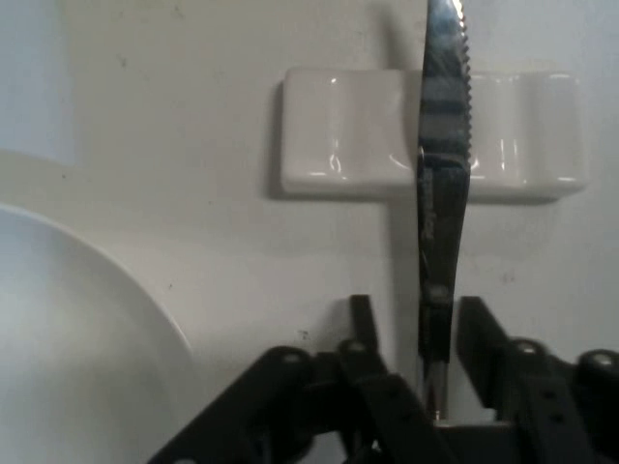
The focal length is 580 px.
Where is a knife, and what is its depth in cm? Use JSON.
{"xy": [443, 169], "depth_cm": 18.9}
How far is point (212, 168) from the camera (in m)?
0.205
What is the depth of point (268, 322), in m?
0.203
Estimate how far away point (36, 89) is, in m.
0.204
